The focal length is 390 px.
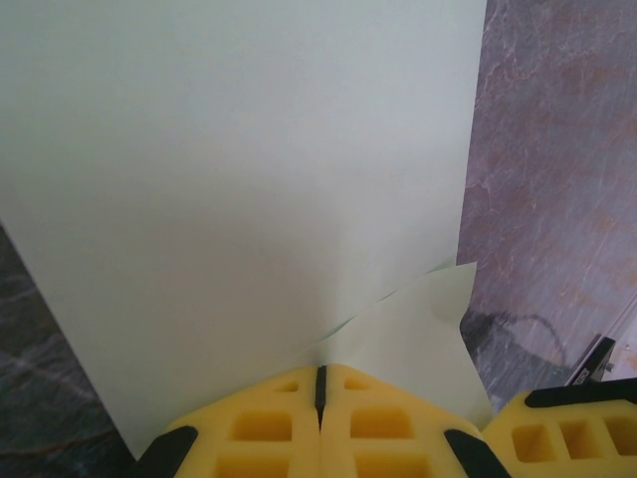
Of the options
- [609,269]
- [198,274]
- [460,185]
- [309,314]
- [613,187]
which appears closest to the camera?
[198,274]

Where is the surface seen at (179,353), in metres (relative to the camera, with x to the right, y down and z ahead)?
(-0.023, 0.019, 0.066)

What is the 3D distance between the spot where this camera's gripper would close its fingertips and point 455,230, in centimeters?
6.1

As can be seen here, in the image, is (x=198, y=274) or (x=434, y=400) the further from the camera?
(x=434, y=400)

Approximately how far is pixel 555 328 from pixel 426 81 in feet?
0.766

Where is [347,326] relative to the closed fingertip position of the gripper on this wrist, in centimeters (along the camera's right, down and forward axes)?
(0.7, -1.4, 0.2)

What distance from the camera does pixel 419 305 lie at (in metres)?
0.115

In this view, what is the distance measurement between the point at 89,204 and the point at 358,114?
5.0cm

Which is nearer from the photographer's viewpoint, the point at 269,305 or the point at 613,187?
the point at 269,305

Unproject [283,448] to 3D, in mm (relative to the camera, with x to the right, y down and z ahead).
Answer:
(-5, 31, 58)

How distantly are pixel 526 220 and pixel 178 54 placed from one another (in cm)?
14.7

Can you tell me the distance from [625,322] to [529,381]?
386mm

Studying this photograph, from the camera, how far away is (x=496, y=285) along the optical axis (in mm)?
156

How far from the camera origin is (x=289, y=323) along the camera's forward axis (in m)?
0.082

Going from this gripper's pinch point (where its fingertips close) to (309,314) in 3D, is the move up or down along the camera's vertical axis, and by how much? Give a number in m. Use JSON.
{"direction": "up", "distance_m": 0.019}

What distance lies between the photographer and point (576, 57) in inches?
5.39

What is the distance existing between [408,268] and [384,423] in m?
0.045

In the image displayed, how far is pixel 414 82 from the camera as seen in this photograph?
0.274ft

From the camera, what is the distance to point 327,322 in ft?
0.296

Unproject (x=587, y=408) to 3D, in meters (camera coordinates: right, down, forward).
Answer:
(0.080, 0.049, 0.113)

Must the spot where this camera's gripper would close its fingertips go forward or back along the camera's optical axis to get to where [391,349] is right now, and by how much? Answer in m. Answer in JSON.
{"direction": "forward", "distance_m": 0.019}

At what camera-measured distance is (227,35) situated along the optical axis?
54 millimetres

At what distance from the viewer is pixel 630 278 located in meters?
0.417

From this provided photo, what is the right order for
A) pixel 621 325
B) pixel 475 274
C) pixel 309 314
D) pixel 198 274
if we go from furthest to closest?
1. pixel 621 325
2. pixel 475 274
3. pixel 309 314
4. pixel 198 274

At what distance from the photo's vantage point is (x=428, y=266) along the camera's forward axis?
0.113 m
